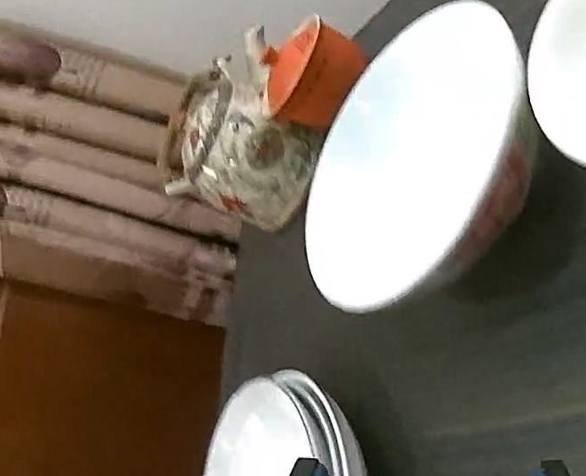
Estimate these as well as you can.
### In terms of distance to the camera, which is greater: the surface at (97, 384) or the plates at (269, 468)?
surface at (97, 384)

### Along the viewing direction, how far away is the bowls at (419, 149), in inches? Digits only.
11.1

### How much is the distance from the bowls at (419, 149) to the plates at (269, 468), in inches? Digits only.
8.9

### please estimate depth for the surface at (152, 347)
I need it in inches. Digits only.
40.0

